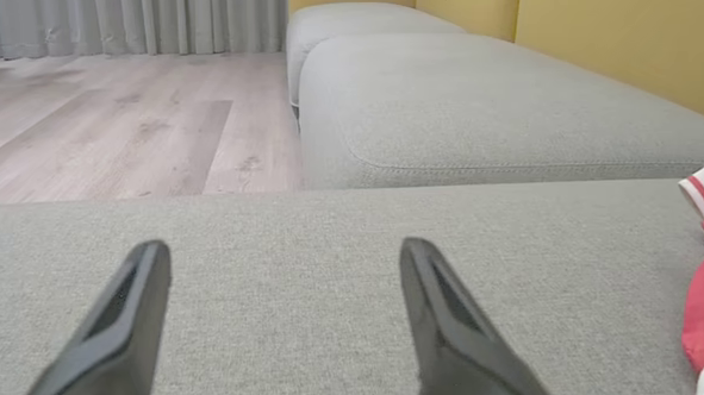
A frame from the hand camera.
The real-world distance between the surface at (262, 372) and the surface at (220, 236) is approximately 150 millimeters.
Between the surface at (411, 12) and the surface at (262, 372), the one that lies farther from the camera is the surface at (411, 12).
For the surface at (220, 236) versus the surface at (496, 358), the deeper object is the surface at (220, 236).
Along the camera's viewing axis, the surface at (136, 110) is 2247 millimeters out.
